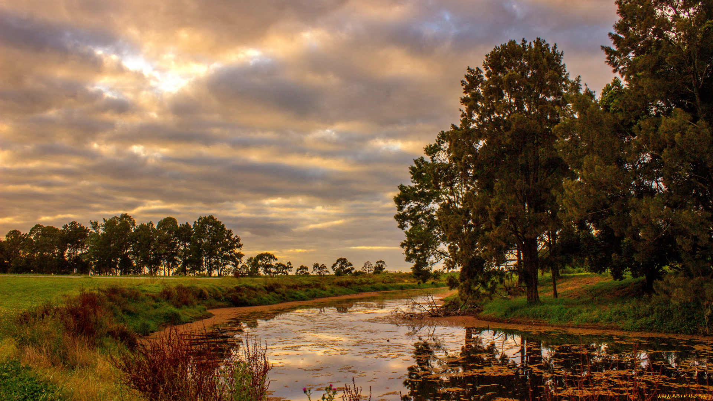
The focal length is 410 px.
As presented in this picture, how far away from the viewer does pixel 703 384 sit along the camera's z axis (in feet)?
25.6

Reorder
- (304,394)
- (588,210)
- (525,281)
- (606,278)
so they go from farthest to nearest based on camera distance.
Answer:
(606,278) → (525,281) → (588,210) → (304,394)

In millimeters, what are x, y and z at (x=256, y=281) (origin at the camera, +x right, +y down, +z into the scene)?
(-9199, 7465, 37188)

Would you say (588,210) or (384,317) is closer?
(588,210)

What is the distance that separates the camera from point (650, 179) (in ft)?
51.8

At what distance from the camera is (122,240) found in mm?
79688

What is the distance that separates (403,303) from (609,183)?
22.0 m

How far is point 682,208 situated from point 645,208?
2008 mm

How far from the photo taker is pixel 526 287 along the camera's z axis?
67.9 feet

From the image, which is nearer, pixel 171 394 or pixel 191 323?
pixel 171 394

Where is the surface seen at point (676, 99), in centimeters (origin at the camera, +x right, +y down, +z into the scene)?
(1256, -397, 1593)

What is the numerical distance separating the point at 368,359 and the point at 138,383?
6934 millimetres

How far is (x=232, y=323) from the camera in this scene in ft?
65.9

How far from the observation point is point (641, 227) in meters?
14.6

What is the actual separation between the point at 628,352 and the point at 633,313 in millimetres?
5772

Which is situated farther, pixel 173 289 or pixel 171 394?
pixel 173 289

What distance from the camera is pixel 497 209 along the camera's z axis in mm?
19609

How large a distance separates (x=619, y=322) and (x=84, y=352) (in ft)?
57.8

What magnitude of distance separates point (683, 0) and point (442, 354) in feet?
52.0

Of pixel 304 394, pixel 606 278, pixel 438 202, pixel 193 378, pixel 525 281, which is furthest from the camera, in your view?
pixel 438 202

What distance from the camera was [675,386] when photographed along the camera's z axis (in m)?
7.60

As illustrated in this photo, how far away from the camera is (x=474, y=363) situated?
10.5 metres

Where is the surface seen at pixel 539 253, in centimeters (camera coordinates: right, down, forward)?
(995, 291, 2214)
